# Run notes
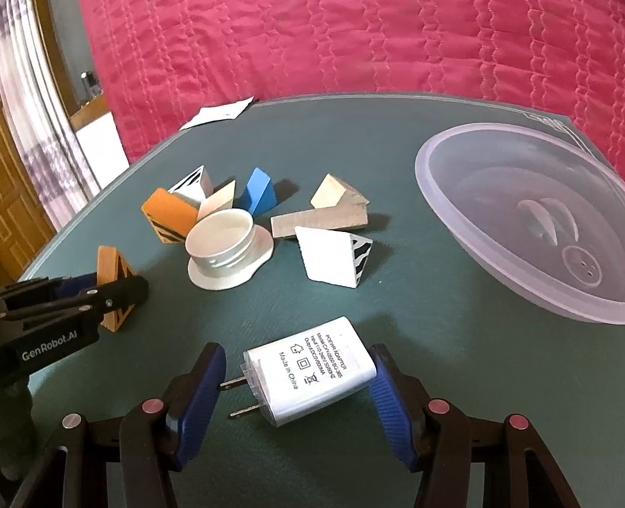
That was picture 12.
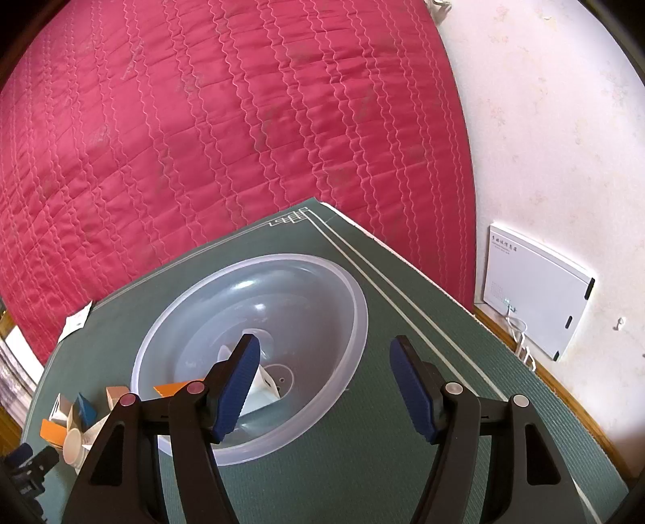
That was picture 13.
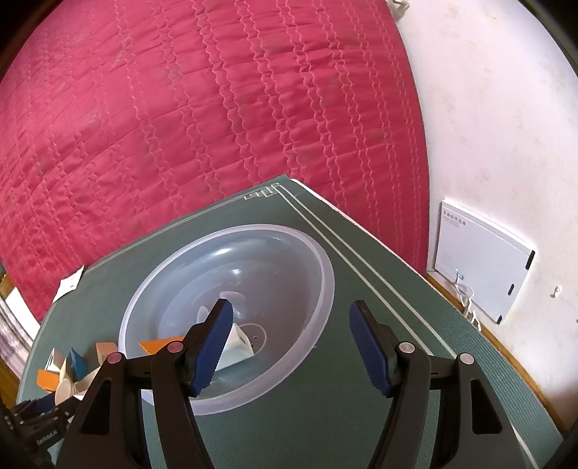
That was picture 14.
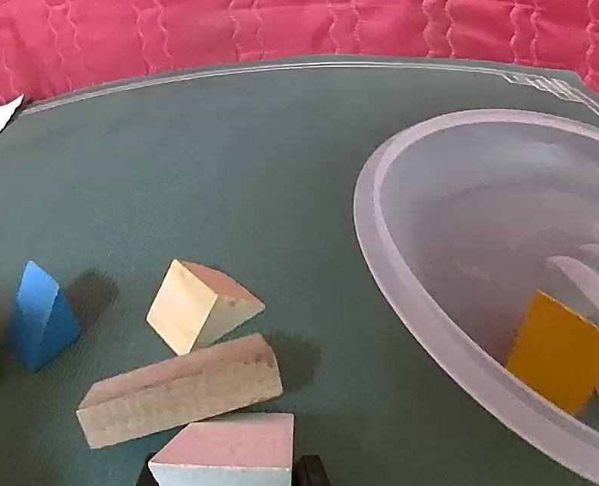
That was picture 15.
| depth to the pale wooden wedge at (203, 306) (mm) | 157 |
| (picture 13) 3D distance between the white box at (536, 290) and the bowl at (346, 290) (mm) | 703 |
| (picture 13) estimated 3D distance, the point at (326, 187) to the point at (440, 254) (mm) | 411 |
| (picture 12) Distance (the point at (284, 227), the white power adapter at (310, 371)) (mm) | 101 |
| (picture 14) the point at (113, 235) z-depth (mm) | 451 |
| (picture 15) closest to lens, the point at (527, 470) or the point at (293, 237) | point at (527, 470) |
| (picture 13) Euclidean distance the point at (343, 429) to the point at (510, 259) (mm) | 764 |
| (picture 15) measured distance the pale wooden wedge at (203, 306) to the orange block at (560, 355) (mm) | 116 |
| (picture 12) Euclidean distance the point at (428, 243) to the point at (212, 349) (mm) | 145 |
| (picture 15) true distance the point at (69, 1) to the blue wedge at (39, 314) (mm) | 431 |
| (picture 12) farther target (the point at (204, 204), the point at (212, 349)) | point at (204, 204) |
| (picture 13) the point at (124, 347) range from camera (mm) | 263 |
